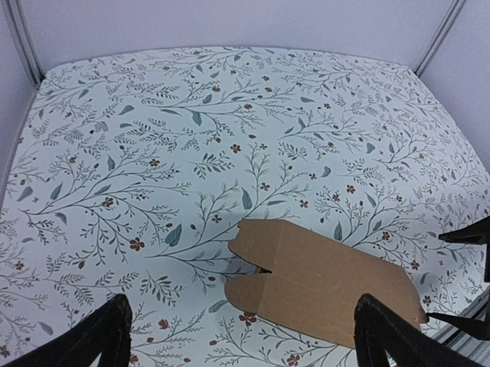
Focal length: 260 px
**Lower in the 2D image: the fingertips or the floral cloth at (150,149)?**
the fingertips

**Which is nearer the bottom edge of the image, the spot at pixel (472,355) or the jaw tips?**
the spot at pixel (472,355)

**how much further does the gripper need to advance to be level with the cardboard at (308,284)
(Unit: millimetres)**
roughly 91 mm

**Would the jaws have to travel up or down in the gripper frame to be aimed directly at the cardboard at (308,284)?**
down

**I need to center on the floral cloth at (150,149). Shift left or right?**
left

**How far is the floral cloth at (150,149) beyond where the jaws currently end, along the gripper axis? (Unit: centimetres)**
roughly 30.6 cm

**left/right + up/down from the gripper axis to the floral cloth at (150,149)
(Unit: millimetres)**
left: 144 mm; down: 32 mm

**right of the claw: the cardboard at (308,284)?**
yes

